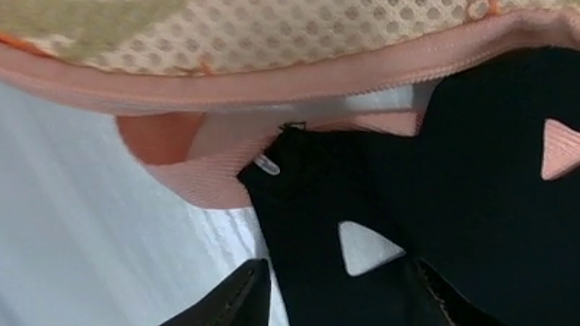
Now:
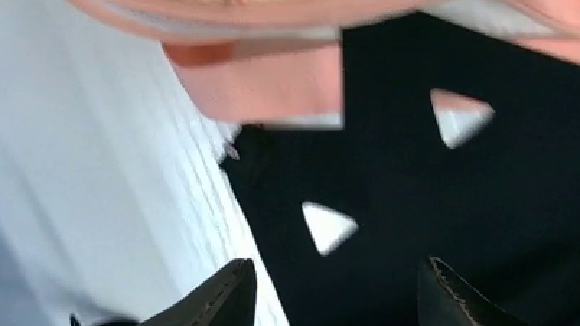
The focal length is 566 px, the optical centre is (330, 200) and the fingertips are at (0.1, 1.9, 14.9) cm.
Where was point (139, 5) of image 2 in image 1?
[73, 90]
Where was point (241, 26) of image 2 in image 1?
[212, 105]
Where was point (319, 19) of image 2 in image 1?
[315, 90]
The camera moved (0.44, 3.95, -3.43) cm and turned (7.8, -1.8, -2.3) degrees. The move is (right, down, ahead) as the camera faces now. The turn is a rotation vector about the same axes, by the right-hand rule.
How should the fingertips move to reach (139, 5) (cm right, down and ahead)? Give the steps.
In image 1: (73, 90)
Lens distortion: small
With the camera's turn undone = (73, 90) rotated by (-7.8, 1.8, 2.3) degrees = (101, 160)
Disparity in y = 160 - 5 = 155 px
Pixels from centre = 160 - 200 = -40 px
Depth = (focal length * move down - pixels from centre * move ahead) / disparity = (566 * 3.95 - (-40) * (-3.43)) / 155 = (2235.7 - 137.2) / 155 = 2098.5 / 155 = 13.5 cm
Right of the camera = (x - centre x) * depth / focal length = (139 - 330) * 13.5 / 566 = -4.6 cm
Down from the camera = (y - centre y) * depth / focal length = (5 - 200) * 13.5 / 566 = -4.7 cm
From the fingertips = (right, down, depth) - fingertips = (-4.6, -4.7, 13.5) - (0.1, 1.9, 14.9) = (-4.7, -6.6, -1.4) cm
Between the fingers? no
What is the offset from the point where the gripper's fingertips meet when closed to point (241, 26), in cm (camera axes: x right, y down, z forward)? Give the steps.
In image 1: (212, 105)
Lens distortion: small
With the camera's turn undone = (212, 105) rotated by (-7.8, 1.8, 2.3) degrees = (234, 179)
Disparity in y = 179 - 26 = 153 px
Pixels from centre = 179 - 200 = -21 px
Depth = (focal length * move down - pixels from centre * move ahead) / disparity = (566 * 3.95 - (-21) * (-3.43)) / 153 = (2235.7 - 72.03) / 153 = 2163.67 / 153 = 14.1 cm
Right of the camera = (x - centre x) * depth / focal length = (241 - 330) * 14.1 / 566 = -2.2 cm
Down from the camera = (y - centre y) * depth / focal length = (26 - 200) * 14.1 / 566 = -4.3 cm
From the fingertips = (right, down, depth) - fingertips = (-2.2, -4.3, 14.1) - (0.1, 1.9, 14.9) = (-2.3, -6.2, -0.8) cm
Between the fingers? no
